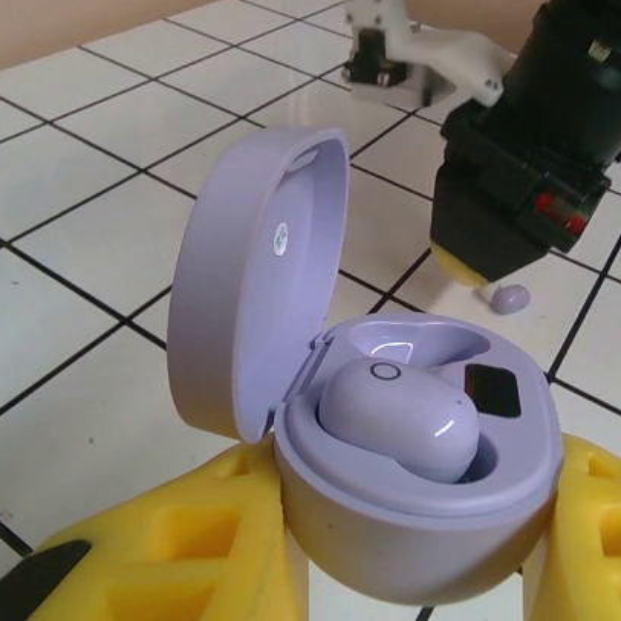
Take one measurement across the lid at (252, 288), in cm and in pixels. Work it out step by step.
Physical span: about 4.3 cm
Opposite edges: (219, 432), (289, 129)
Apparent span = sqrt((289 - 219)^2 + (432 - 129)^2) = 311 px
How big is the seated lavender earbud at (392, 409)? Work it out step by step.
Physical span: about 2.1 cm
Opposite edges: (329, 381), (477, 448)
Apparent span = sqrt((477 - 329)^2 + (448 - 381)^2) = 162 px
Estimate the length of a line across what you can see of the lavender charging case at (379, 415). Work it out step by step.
Physical span: about 6.0 cm
Opposite edges: (198, 199), (512, 572)
Apparent span = sqrt((512 - 198)^2 + (572 - 199)^2) = 488 px
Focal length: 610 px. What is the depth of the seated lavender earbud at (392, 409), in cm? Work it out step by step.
Distance from the camera = focal length * physical span / apparent span = 610 * 2.1 / 162 = 7.9 cm
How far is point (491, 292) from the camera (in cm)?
35.7
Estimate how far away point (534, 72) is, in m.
0.229
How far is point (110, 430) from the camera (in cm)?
26.7
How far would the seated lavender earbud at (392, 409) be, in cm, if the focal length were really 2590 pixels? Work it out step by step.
Distance from the camera = focal length * physical span / apparent span = 2590 * 2.1 / 162 = 33.6 cm
